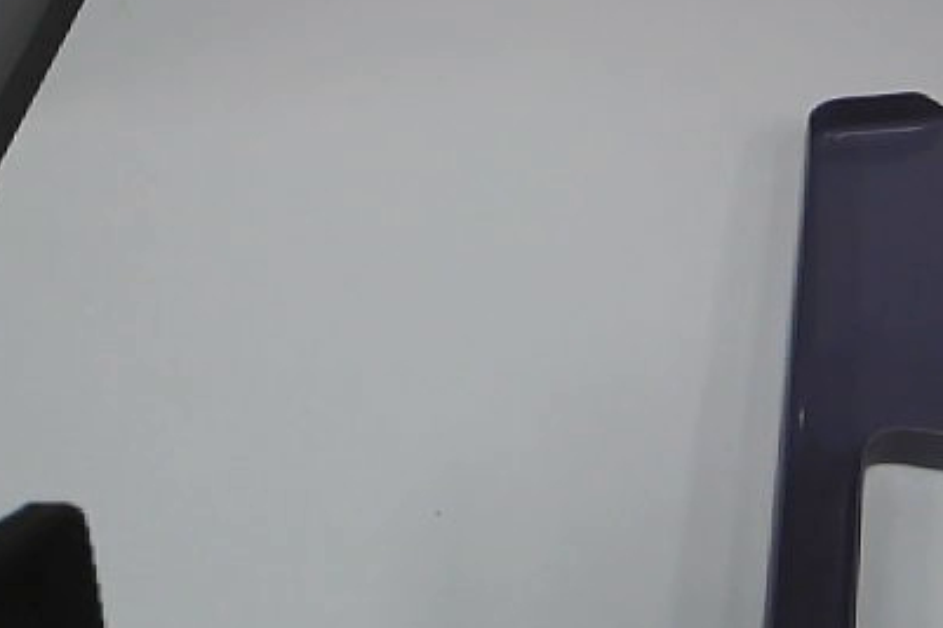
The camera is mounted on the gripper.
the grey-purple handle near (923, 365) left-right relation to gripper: Right
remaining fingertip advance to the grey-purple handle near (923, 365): 0.32 metres
